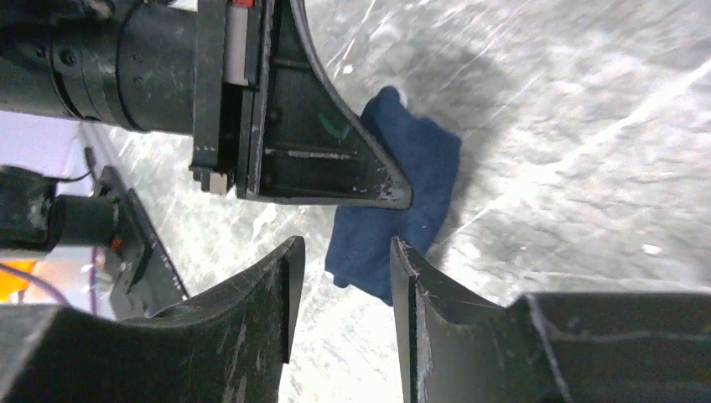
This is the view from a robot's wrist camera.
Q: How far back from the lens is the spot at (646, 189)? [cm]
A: 14.7 cm or so.
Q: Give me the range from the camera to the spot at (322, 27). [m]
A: Its depth is about 0.279 m.
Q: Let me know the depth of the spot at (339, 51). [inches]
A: It's about 10.4 in away.
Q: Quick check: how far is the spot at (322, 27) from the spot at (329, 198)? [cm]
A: Just about 16.7 cm.
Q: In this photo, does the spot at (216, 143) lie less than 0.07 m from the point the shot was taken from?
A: no
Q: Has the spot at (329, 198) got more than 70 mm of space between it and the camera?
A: yes
